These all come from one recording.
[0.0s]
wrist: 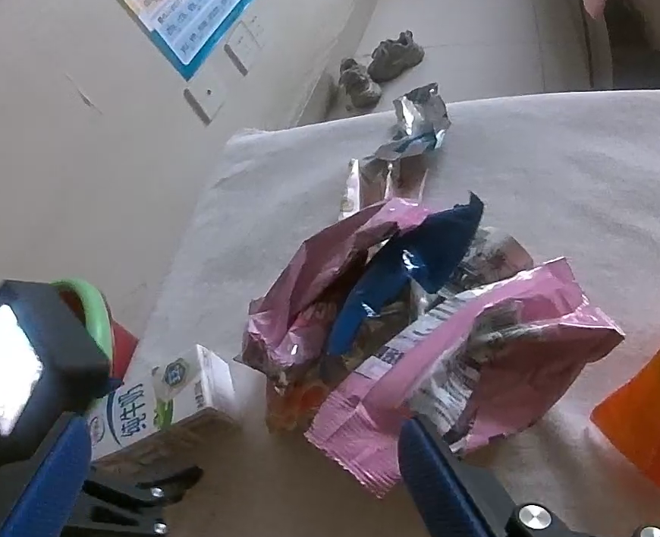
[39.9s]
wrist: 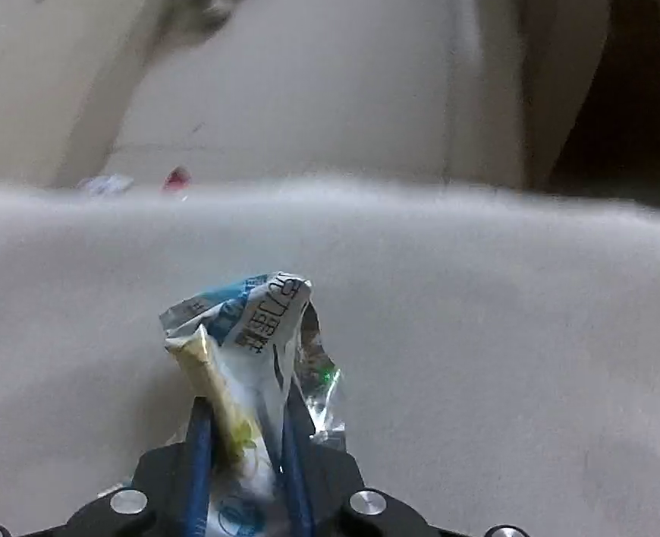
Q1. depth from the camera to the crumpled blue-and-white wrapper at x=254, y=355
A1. Approximately 0.116m.

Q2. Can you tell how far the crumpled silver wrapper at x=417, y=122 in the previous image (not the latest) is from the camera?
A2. The crumpled silver wrapper at x=417, y=122 in the previous image (not the latest) sits about 0.346m away.

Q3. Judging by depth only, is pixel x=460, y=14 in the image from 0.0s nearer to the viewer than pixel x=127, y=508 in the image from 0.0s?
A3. No

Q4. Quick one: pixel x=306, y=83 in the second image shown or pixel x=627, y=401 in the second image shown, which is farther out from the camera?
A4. Pixel x=306, y=83 in the second image shown, it's more distant.

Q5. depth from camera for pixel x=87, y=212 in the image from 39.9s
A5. That's 0.183m.

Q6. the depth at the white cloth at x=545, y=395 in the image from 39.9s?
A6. It's about 0.136m away.

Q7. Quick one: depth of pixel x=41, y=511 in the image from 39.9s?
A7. It's 0.138m away.

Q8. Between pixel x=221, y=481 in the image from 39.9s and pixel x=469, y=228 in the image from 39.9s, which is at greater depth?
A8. It's pixel x=469, y=228 in the image from 39.9s.

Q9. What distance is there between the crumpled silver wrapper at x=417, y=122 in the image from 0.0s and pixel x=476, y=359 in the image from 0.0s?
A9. It comes to 0.218m.

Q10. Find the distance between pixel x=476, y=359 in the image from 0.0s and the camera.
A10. 0.185m.

